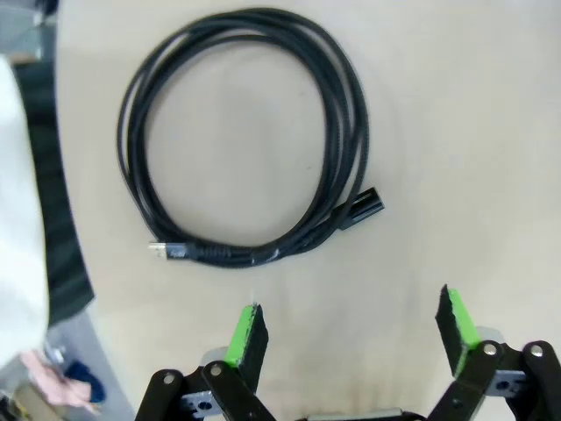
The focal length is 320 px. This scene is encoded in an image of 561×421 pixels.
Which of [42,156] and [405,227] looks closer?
[405,227]

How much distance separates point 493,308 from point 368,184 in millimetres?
134

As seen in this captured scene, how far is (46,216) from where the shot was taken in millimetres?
217

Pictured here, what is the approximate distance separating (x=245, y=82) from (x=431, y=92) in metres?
0.104

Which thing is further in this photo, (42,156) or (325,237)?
(42,156)

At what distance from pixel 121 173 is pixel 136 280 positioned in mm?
81

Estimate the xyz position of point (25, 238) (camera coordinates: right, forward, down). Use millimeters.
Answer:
(-234, 223, 21)

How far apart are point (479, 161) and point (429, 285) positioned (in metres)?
0.085

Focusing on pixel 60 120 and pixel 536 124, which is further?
pixel 60 120

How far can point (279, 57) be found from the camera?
0.527ft

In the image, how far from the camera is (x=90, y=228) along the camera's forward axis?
21.2 centimetres

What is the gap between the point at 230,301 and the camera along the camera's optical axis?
212mm

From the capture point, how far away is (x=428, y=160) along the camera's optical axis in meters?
0.166

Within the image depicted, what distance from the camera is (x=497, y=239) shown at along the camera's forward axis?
173 millimetres

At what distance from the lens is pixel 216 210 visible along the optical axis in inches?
7.59

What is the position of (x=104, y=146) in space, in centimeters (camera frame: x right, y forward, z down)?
(-12.1, 19.0, -4.7)

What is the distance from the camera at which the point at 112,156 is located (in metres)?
0.192

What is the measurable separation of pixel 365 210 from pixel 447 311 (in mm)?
75

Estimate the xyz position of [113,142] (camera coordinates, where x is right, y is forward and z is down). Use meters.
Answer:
(-0.113, 0.189, -0.049)

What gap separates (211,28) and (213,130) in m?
0.060

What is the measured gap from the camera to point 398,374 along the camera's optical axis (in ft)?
0.704
